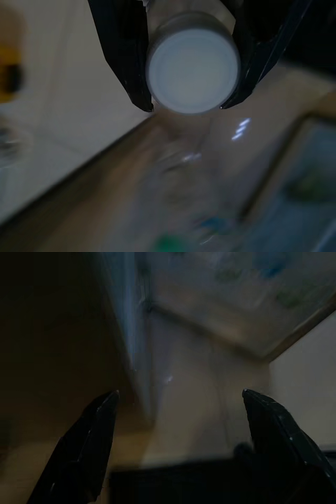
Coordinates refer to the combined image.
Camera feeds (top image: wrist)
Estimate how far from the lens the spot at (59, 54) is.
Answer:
30.6 inches
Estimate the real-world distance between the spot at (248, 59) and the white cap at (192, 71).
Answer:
0.8 inches
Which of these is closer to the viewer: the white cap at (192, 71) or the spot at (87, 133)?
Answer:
the white cap at (192, 71)
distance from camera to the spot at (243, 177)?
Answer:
31.7 inches
